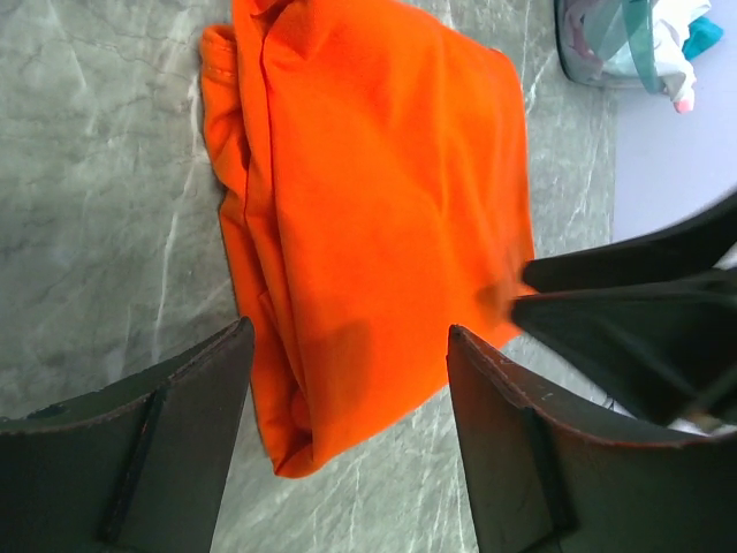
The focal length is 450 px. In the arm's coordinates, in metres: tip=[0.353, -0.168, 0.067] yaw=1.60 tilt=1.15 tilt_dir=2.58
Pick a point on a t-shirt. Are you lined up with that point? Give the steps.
T-shirt: pixel (369, 207)
Going straight down, the gripper lands at: (298, 326)
Gap right in the image ≈ 0.033 m
Gap up in the image ≈ 0.047 m
Image right, in the arm's axes = (cos(yaw), sin(yaw)) = (cos(1.60), sin(1.60)) = (-0.029, 1.000)
Image up, in the arm's axes = (-sin(yaw), cos(yaw)) = (-1.000, -0.029)
Move = gap right × image right + gap up × image up = 0.033 × (-0.029, 1.000) + 0.047 × (-1.000, -0.029) = (-0.048, 0.032) m
Goal = tip + move = (0.353, -0.168) + (-0.048, 0.032) = (0.305, -0.136) m
Length of the move = √((-0.048)² + 0.032²) = 0.058 m
Lined up (within 0.02 m)? 0.058 ≥ 0.02, so no
